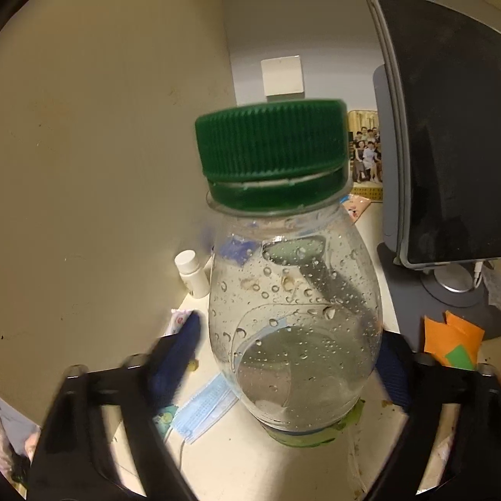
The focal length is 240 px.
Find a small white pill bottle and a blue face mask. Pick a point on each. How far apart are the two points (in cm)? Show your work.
Small white pill bottle: at (191, 274), depth ≈ 28.8 cm
Blue face mask: at (205, 409), depth ≈ 18.1 cm
Difference across the image ≈ 12.8 cm
Depth difference = 28.8 − 18.1 = 10.7 cm
Straight-line distance = √(difference across the image² + depth difference²) = √(12.8² + 10.7²) = 16.7 cm
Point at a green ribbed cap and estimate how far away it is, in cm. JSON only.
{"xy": [272, 145], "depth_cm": 4.2}
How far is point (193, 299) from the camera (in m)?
0.309
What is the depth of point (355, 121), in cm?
42.4
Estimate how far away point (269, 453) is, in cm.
14.6
